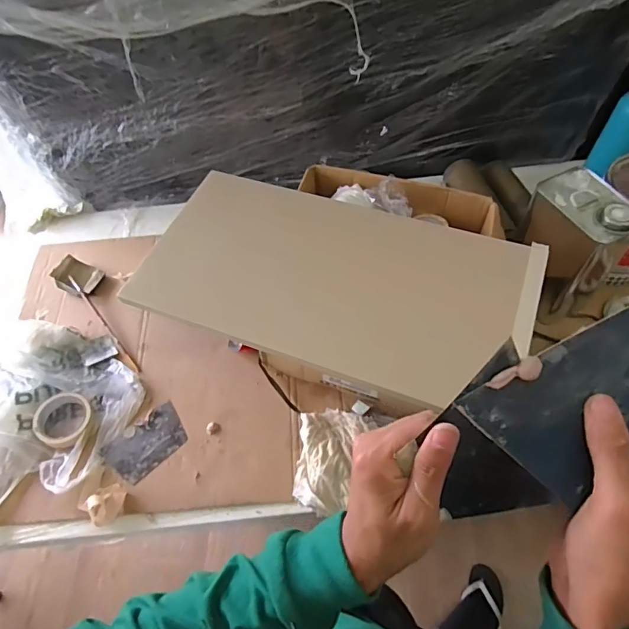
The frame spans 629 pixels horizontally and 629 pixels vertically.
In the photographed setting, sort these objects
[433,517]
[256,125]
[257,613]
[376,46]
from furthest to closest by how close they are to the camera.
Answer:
[256,125] → [376,46] → [257,613] → [433,517]

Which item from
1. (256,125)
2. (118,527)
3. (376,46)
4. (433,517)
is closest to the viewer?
(433,517)

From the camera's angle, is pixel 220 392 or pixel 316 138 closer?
pixel 220 392

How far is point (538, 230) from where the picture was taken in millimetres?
876

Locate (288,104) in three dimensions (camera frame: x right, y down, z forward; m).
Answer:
(-0.054, -0.439, 0.960)

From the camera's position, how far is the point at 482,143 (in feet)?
3.48

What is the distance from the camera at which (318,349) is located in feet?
3.19

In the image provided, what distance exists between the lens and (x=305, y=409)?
32.99 inches

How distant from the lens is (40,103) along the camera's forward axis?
0.97 m

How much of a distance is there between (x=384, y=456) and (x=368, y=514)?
43mm

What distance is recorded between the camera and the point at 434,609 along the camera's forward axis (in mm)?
1314

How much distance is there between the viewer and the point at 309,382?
0.86 metres

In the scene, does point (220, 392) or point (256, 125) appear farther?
point (256, 125)

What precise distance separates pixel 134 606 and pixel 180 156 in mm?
916

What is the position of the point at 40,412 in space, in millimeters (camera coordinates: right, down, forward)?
(-492, 176, 826)

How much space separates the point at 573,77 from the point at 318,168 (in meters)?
0.56

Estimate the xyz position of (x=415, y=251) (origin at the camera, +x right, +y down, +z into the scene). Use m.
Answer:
(0.203, -0.126, 0.922)

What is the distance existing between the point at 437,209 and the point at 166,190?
72.2 cm

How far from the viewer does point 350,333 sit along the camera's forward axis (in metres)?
0.97

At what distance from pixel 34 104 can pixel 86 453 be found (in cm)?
72.6

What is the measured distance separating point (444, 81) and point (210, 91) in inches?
18.74

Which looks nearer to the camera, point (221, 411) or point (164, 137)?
point (221, 411)

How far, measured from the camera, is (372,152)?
1.08 metres
